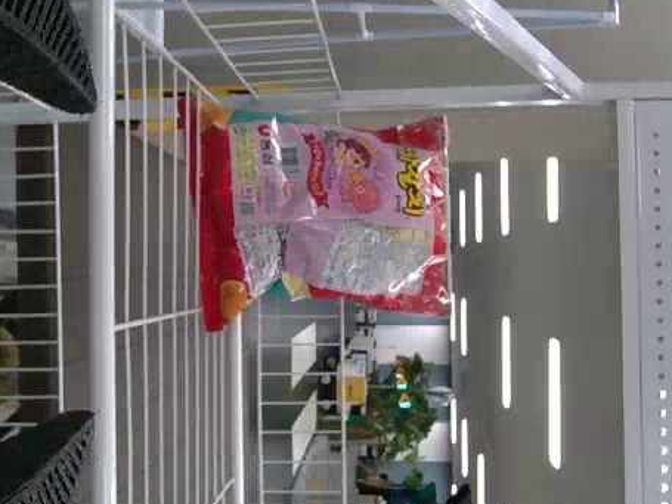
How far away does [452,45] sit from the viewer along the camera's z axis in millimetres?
1508

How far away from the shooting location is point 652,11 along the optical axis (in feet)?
4.79

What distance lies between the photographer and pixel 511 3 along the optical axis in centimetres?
149.6

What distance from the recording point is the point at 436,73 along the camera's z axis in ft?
4.97

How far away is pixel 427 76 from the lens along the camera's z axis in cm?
151.7

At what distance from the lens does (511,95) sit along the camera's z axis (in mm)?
511
